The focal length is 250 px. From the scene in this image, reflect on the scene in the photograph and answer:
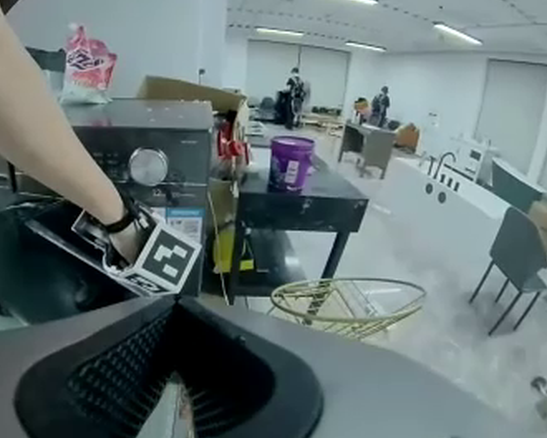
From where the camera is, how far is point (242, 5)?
12.840ft

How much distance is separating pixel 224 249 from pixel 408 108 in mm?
6013

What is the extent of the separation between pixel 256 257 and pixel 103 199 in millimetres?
1156

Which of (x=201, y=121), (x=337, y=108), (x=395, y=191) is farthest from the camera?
(x=337, y=108)

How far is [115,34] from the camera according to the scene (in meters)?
1.157

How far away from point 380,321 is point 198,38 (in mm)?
1817

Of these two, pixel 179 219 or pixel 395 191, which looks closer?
pixel 179 219

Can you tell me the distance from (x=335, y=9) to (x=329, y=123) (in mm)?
2343

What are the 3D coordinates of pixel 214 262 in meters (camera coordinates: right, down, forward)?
(-0.278, 0.221, 1.228)

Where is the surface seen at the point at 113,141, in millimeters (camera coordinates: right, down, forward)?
(-250, -121, 331)

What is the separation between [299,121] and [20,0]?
17.767 ft

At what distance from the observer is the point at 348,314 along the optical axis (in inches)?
62.98

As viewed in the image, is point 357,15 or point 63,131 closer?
point 63,131

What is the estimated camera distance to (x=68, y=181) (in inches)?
7.58

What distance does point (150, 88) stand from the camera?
103.9 centimetres

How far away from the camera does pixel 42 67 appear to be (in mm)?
756

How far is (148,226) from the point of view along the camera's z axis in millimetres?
296

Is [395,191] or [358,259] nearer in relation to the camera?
[358,259]

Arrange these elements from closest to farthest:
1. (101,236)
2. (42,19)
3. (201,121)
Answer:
(101,236) < (201,121) < (42,19)

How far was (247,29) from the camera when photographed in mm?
4409

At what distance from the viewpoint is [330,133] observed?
5570mm

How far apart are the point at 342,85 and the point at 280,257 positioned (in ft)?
18.091

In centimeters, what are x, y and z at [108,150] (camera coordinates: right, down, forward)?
(-26.1, -10.8, 33.4)
